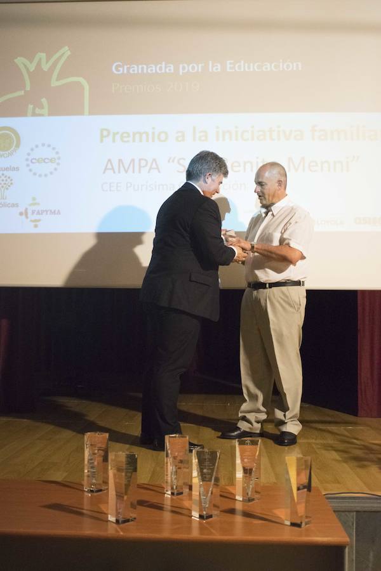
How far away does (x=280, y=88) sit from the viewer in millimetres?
3721

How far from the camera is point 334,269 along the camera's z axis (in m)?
3.71

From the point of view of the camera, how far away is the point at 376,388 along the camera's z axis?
175 inches

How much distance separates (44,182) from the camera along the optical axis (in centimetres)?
379

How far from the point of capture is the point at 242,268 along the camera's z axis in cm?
384

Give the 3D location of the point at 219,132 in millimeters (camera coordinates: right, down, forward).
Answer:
(159, -842, 3730)

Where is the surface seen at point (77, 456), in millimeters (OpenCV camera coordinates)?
(-533, 809, 3199)

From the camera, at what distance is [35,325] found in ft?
16.2

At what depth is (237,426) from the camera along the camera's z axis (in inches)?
145

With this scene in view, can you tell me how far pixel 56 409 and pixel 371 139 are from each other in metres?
2.69

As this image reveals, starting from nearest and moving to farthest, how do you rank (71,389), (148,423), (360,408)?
1. (148,423)
2. (360,408)
3. (71,389)

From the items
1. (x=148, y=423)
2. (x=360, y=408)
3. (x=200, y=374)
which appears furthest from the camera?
(x=200, y=374)

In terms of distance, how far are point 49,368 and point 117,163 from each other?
136 inches

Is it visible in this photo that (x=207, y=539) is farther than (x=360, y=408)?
No

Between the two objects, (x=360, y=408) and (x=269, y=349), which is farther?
(x=360, y=408)

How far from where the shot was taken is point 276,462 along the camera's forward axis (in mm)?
3102

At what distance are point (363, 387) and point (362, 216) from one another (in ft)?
4.37

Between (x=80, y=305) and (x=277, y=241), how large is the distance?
12.0ft

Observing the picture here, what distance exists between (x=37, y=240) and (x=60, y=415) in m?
1.25

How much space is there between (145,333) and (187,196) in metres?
3.67

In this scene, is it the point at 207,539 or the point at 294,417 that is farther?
the point at 294,417

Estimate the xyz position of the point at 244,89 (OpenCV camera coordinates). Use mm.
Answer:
(299, -1081, 3723)

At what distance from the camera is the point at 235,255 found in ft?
11.0
